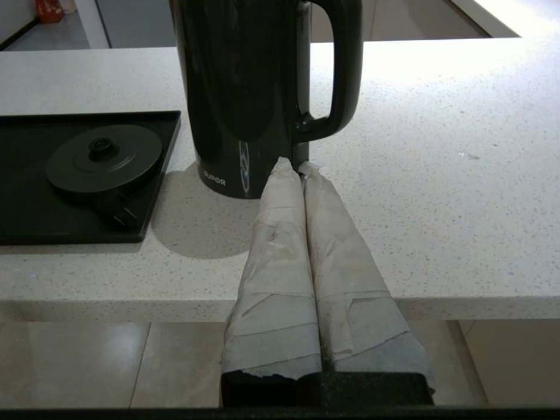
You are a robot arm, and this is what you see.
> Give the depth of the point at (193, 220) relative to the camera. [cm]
41.1
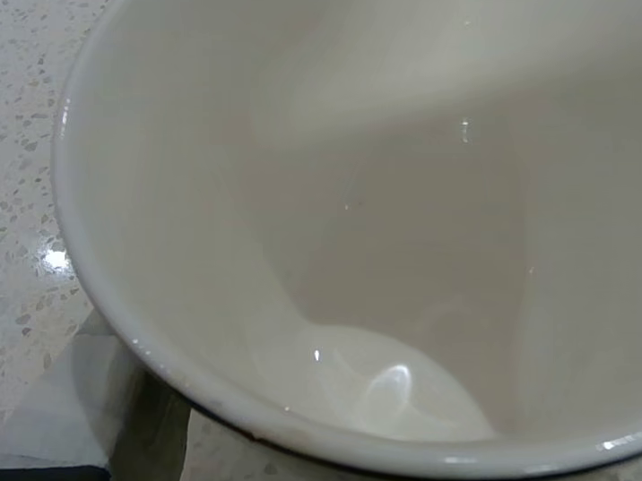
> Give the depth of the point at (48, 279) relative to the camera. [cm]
19.8
